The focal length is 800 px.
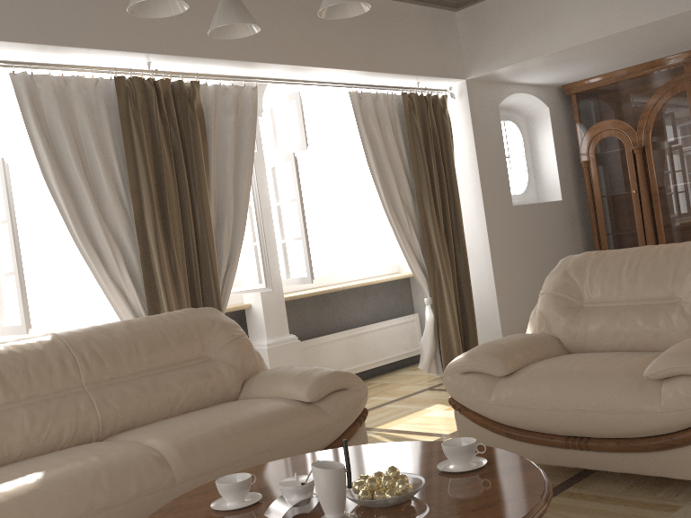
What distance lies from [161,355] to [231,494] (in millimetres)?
1445

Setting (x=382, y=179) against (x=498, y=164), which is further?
(x=498, y=164)

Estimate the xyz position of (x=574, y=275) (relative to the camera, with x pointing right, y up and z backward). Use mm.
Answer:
(1097, -77, -3795)

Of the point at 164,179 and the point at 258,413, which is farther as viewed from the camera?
the point at 164,179

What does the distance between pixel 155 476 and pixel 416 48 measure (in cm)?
412

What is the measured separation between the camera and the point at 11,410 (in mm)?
3107

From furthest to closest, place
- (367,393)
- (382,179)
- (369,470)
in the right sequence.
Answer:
(382,179) → (367,393) → (369,470)

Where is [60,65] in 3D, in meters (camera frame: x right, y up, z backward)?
(-1.47, 1.01, -4.14)

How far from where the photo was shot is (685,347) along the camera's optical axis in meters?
2.89

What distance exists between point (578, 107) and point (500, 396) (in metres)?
4.63

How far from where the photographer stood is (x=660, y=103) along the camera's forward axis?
6.72 meters

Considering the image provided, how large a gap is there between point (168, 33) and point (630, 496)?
3.35 m

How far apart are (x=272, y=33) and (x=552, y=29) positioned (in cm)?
214

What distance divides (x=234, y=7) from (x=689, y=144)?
5251 mm

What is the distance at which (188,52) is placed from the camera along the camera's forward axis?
457 cm

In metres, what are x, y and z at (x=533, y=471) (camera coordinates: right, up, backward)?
(0.52, -0.59, -2.22)

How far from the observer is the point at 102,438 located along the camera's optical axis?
3.33 m

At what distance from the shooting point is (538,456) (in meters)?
3.31

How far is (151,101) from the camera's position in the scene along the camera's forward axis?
14.7 feet

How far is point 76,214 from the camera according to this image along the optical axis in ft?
13.8

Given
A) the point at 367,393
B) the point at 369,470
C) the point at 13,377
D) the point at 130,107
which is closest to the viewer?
the point at 369,470

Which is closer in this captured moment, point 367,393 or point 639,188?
point 367,393

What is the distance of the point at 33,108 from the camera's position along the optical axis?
13.4 ft
